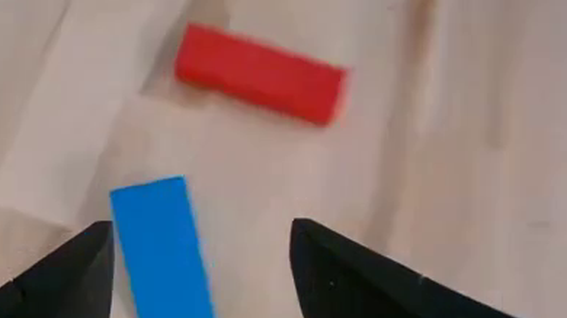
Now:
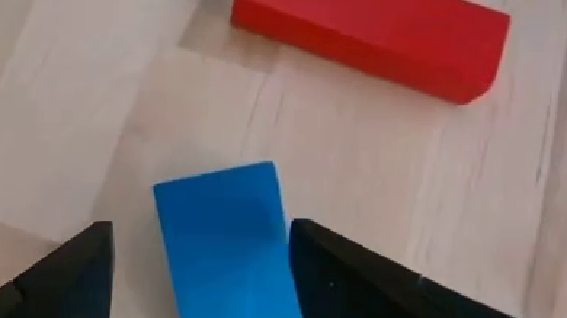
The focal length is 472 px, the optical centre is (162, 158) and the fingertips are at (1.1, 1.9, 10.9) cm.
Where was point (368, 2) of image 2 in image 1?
[259, 65]
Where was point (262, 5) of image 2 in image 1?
[193, 69]
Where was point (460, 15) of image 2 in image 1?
[316, 71]
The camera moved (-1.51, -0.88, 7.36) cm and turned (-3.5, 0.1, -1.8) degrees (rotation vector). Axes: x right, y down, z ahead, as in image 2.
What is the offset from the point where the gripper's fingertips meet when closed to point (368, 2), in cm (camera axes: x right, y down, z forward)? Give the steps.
Match in image 1: (259, 65)
Lens distortion: small
Corrected for the turn = (259, 65) rotated by (3.5, -0.1, 1.8) degrees = (263, 38)
Shift in x = 263 - 368 = -105 px
Pixels from centre = 263 - 162 = 101 px
Depth = (focal length × move right - pixels from centre × move ahead) / shift = (472 × (-1.51) - 101 × 7.36) / (-105) = (-712.72 - 743.36) / (-105) = -1456.08 / (-105) = 13.9 cm
Right of the camera = (x - centre x) × depth / focal length = (368 - 162) × 13.9 / 472 = 6.1 cm
Down from the camera = (y - centre y) × depth / focal length = (2 - 158) × 13.9 / 472 = -4.6 cm
Offset = (right, down, depth) - fingertips = (6.1, -4.6, 13.9) - (1.1, 1.9, 10.9) = (5.0, -6.5, 3.0) cm
Is that point where the fingertips would close? no
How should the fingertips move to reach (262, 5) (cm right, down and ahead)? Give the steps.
Match in image 1: (193, 69)
Lens distortion: small
Corrected for the turn = (193, 69) rotated by (3.5, -0.1, 1.8) degrees = (196, 40)
Shift in x = 196 - 262 = -66 px
Pixels from centre = 196 - 162 = 34 px
Depth = (focal length × move right - pixels from centre × move ahead) / shift = (472 × (-1.51) - 34 × 7.36) / (-66) = (-712.72 - 250.24) / (-66) = -962.96 / (-66) = 14.6 cm
Right of the camera = (x - centre x) × depth / focal length = (262 - 162) × 14.6 / 472 = 3.1 cm
Down from the camera = (y - centre y) × depth / focal length = (5 - 158) × 14.6 / 472 = -4.7 cm
Offset = (right, down, depth) - fingertips = (3.1, -4.7, 14.6) - (1.1, 1.9, 10.9) = (2.0, -6.6, 3.7) cm
Is that point where the fingertips would close? no
